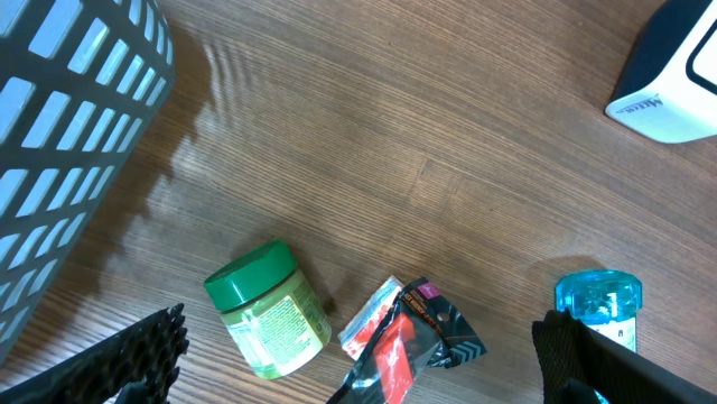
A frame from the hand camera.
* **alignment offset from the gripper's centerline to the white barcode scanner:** right by 255 mm / up by 15 mm
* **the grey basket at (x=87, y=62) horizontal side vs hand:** left
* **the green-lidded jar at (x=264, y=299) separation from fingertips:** 164 mm
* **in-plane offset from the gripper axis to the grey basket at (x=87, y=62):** left by 116 mm / up by 58 mm
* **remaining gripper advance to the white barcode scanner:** 236 mm
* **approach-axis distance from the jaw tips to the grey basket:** 95 mm
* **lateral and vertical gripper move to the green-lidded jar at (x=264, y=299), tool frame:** left by 63 mm / down by 93 mm
